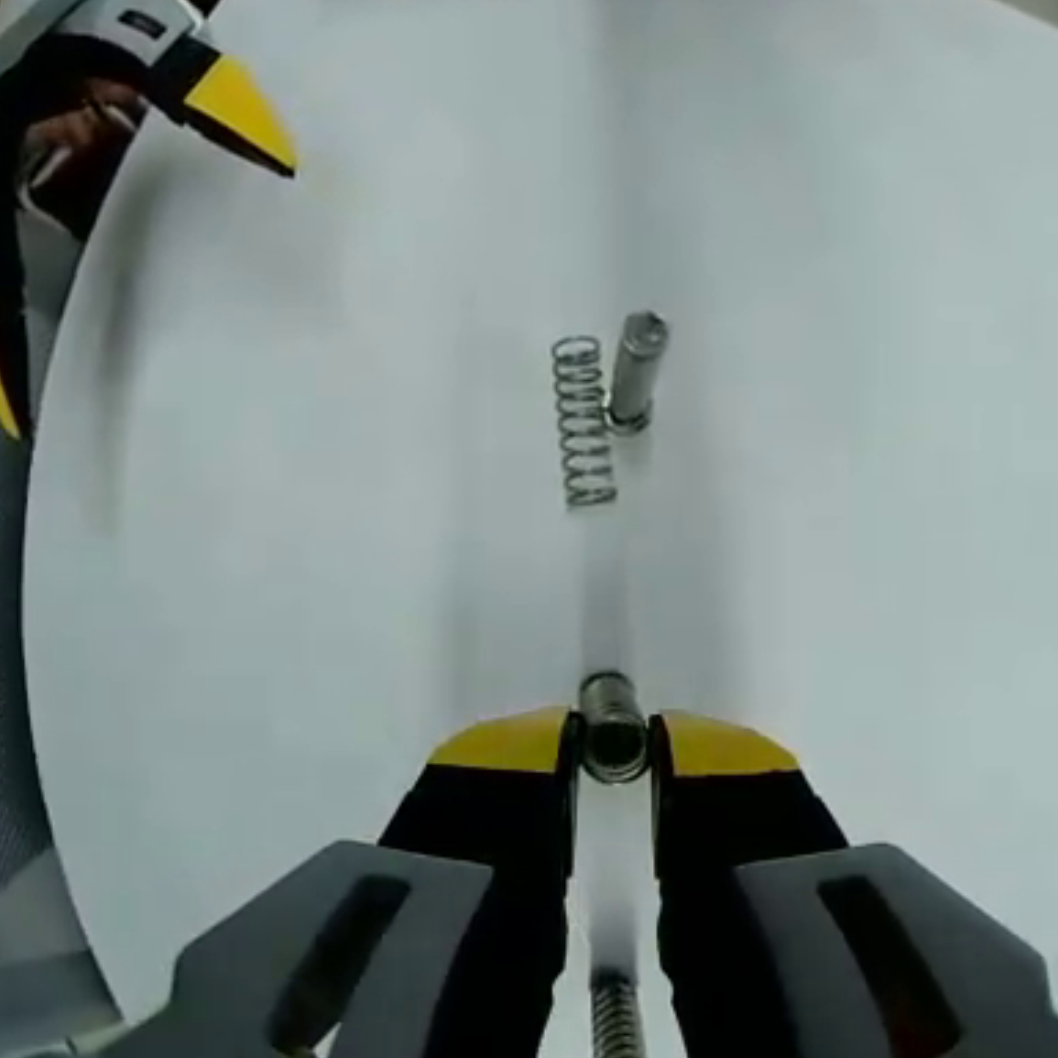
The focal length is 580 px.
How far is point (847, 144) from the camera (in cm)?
22.6
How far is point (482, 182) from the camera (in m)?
0.212
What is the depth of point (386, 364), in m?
0.192
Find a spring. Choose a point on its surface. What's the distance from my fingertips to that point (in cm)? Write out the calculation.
Where the fingertips would meet: pixel (618, 729), depth ≈ 12.5 cm
Spring: pixel (589, 479), depth ≈ 18.5 cm
Ahead = object depth - fingertip depth = 18.5 - 12.5 = 6.0 cm
Right of the fingertips ≈ -0.8 cm
Down from the fingertips ≈ -5.7 cm
Straight-line distance = √(ahead² + right² + down²) = √(6.0² + (-0.8)² + (-5.7)²) = 8.3 cm
